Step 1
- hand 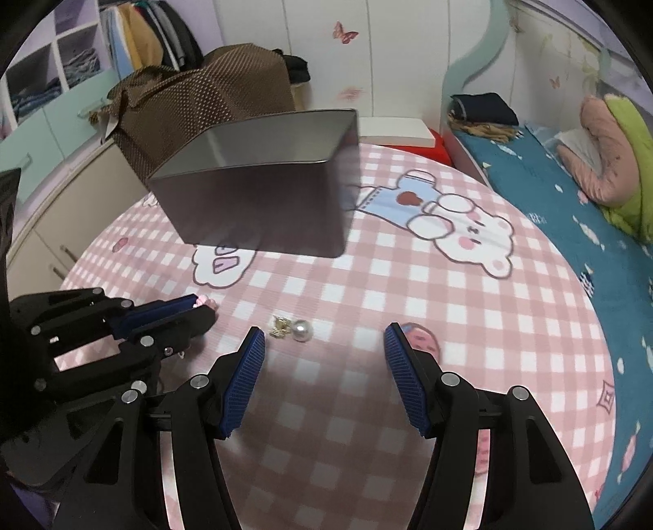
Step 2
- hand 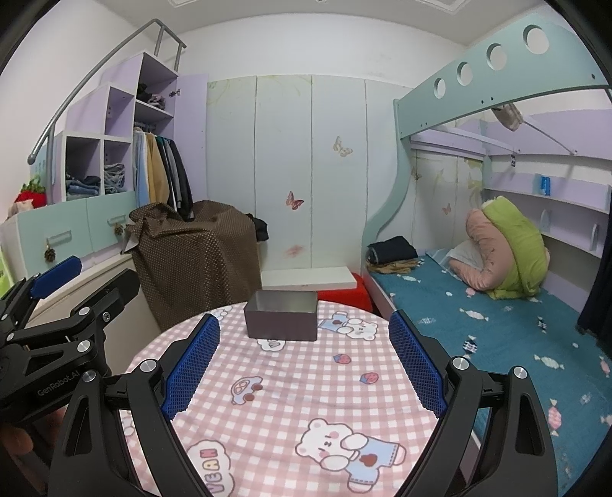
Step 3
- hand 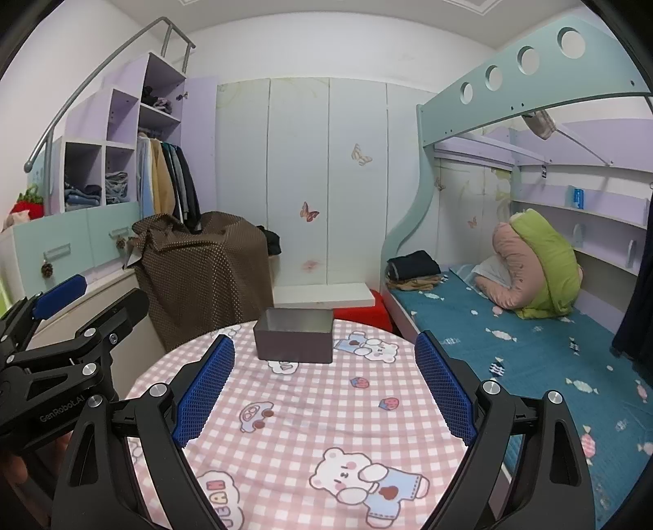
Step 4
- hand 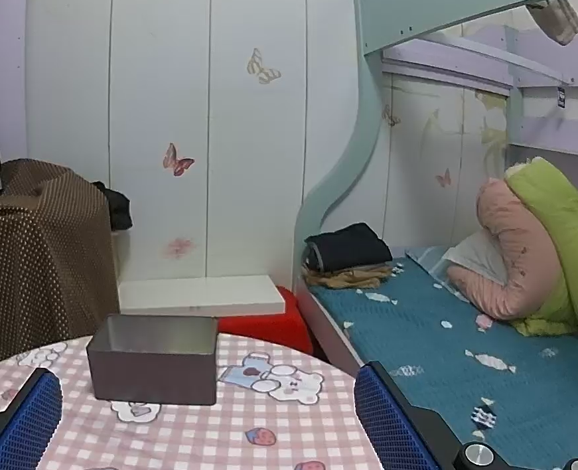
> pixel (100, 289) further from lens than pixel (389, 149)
No
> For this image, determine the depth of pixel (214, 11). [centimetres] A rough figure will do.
150 centimeters
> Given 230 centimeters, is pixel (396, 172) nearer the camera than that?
Yes
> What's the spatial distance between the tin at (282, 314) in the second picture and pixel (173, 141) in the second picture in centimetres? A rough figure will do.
160 centimeters
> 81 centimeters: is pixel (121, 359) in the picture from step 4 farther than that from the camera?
No
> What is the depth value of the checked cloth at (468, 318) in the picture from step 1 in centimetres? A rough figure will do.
12 centimeters
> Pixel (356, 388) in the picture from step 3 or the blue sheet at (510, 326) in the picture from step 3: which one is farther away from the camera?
The blue sheet at (510, 326) in the picture from step 3
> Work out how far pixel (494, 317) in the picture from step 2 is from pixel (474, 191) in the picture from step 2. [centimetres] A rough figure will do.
127 centimeters
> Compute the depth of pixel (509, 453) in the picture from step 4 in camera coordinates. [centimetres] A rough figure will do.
70 centimeters
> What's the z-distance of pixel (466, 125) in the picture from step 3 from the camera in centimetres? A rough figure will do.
94 centimeters
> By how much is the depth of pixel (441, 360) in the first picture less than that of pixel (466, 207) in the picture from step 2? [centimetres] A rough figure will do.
154 centimeters
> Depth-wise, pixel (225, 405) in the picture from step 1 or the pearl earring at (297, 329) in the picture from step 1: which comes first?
Pixel (225, 405) in the picture from step 1
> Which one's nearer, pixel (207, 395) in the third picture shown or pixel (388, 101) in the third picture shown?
Pixel (207, 395) in the third picture shown
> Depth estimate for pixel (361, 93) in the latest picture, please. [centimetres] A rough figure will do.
170 centimeters
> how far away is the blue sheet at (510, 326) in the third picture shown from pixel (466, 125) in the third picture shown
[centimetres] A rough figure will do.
102 centimeters
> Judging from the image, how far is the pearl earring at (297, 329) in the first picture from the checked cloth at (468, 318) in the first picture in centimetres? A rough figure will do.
10 centimeters
